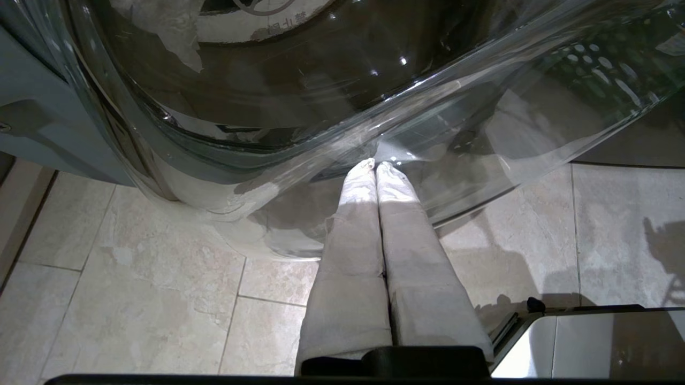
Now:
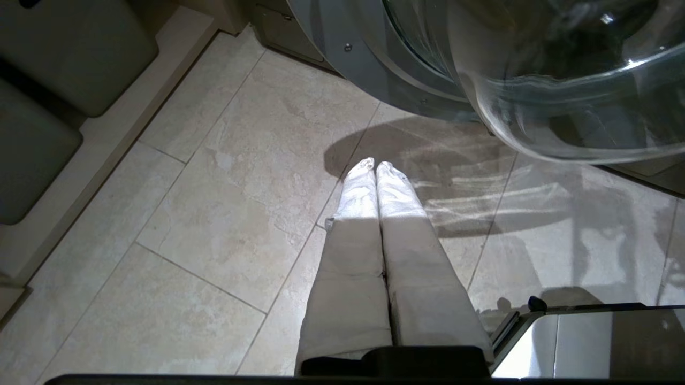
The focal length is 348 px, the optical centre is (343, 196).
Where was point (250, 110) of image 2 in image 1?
[139, 193]
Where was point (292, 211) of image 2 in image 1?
[210, 288]
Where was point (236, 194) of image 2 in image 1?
[145, 289]
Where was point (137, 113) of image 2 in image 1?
[6, 233]
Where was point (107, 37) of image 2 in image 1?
out of view
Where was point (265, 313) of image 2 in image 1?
out of view
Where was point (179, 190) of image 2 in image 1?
[80, 302]
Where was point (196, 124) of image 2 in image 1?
[82, 224]
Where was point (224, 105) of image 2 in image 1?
[109, 194]
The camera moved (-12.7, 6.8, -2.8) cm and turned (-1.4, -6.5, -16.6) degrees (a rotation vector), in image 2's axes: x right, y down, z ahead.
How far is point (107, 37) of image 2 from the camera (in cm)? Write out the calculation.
Same point in image 1: out of view, so can't triangulate
Depth by eye ≈ 76.4 cm
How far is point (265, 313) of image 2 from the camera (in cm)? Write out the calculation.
Same point in image 1: out of view, so can't triangulate
Depth by eye ≈ 74.0 cm
